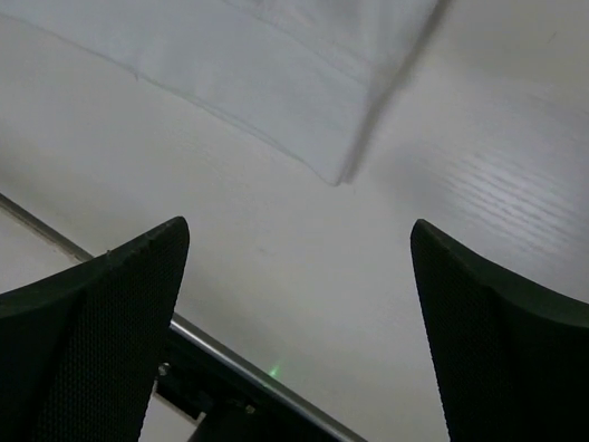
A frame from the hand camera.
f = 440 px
What advance is still needed to bring the fingertips level with the metal strip near x=180, y=325?
A) 58 mm B) 23 mm C) 15 mm D) 37 mm
A
How much do the fingers need to go left or right to get in line with the metal strip near x=180, y=325?
A) right: 111 mm B) left: 111 mm
B
